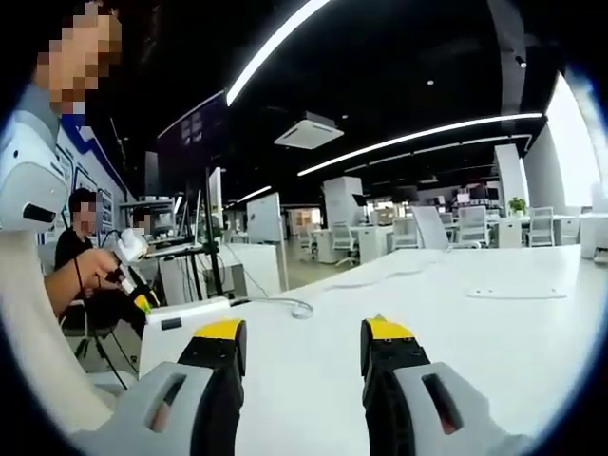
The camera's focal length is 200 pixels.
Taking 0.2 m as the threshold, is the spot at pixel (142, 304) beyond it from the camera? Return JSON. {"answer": true}
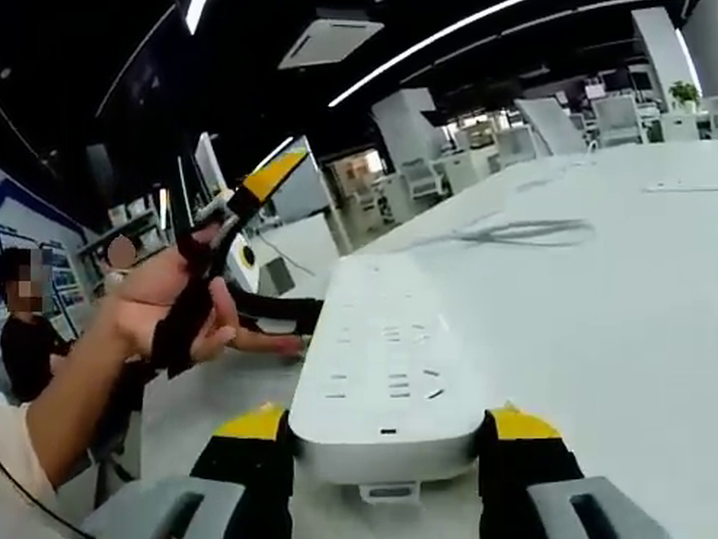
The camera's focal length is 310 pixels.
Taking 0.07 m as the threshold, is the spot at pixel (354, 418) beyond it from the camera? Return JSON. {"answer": true}
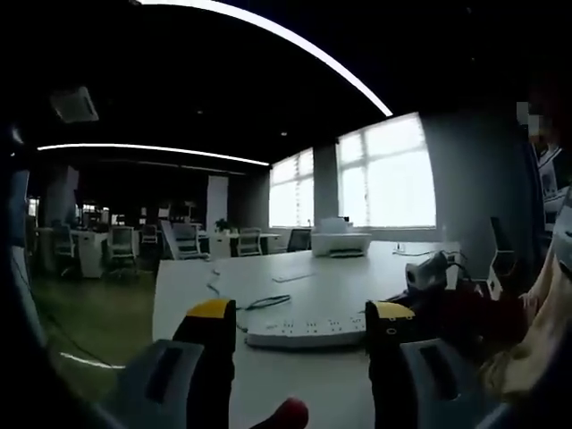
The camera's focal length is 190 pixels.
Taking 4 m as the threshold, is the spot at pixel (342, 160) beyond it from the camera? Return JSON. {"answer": false}
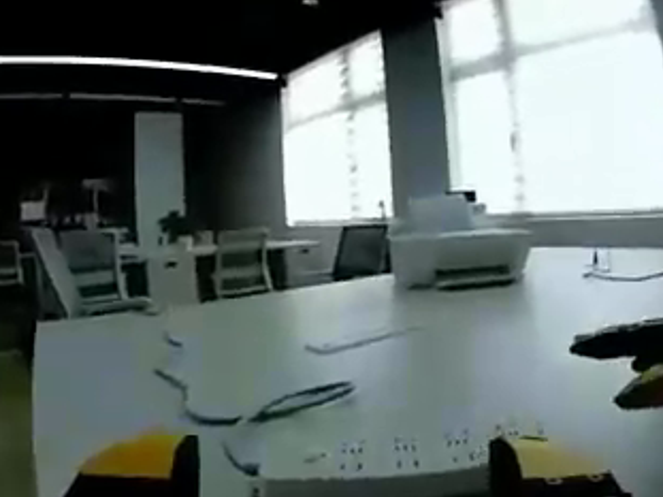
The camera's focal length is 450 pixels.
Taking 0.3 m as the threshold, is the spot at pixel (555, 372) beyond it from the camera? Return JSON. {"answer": true}
